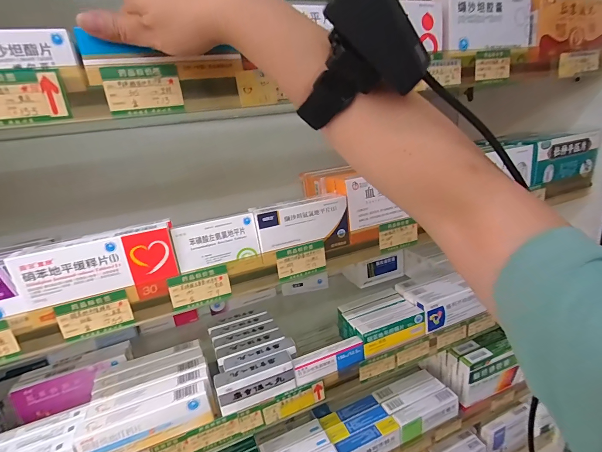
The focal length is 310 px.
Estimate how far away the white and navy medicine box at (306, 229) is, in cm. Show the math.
Edge pixels: (257, 234), (347, 217)
Physical size ≈ 10.8 cm
Size in the image = √((347 - 257)² + (234 - 217)²) = 92 px
Depth = focal length × physical size / size in the image = 310 × 10.8 / 92 = 36.4 cm
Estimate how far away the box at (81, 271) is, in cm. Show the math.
Edge pixels: (12, 282), (173, 247)
Physical size ≈ 15.7 cm
Size in the image = √((173 - 12)² + (282 - 247)²) = 165 px
Depth = focal length × physical size / size in the image = 310 × 15.7 / 165 = 29.5 cm
